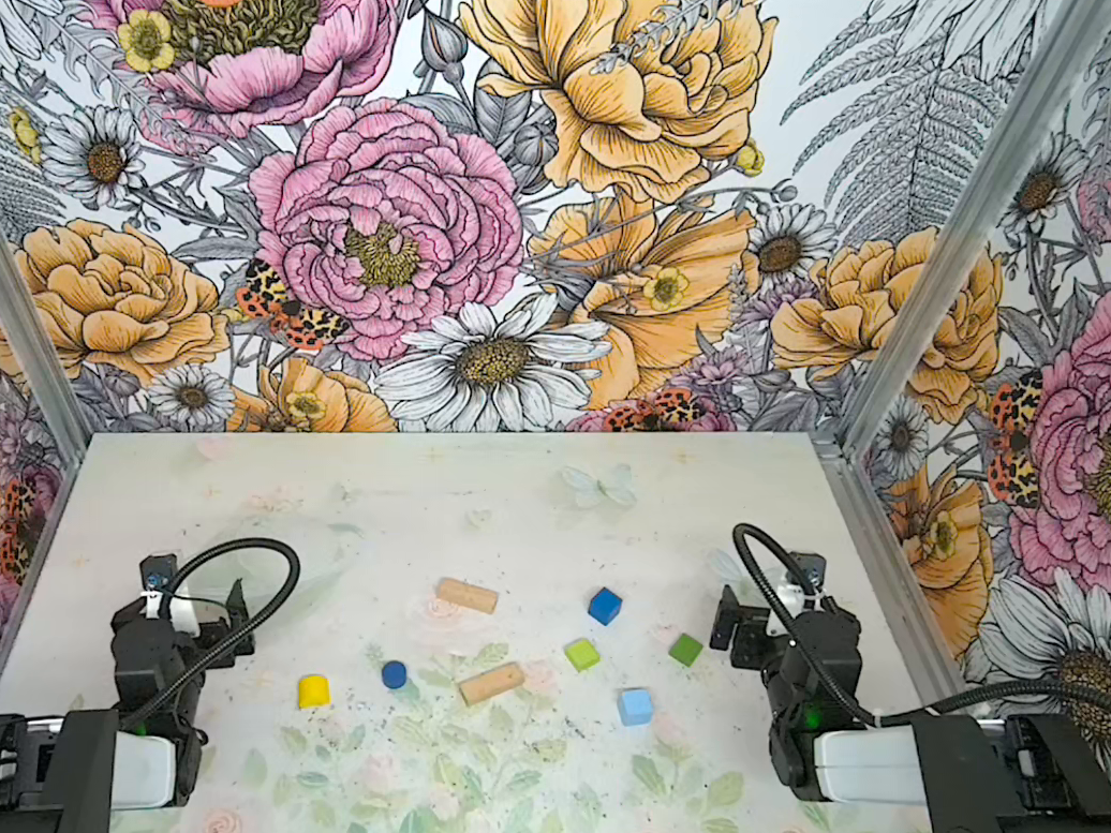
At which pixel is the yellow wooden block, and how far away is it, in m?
(313, 690), 0.960 m
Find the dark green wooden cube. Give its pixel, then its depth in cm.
(686, 648), 100.9 cm
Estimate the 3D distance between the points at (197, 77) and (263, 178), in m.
0.124
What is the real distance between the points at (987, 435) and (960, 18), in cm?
46.2
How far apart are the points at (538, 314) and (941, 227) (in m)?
0.507
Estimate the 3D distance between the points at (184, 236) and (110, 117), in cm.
15.3
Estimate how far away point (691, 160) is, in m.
0.951
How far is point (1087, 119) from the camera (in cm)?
84.0
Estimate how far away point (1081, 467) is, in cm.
85.3
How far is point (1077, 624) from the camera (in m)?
0.860
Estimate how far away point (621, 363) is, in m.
1.171
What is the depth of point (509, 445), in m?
1.230
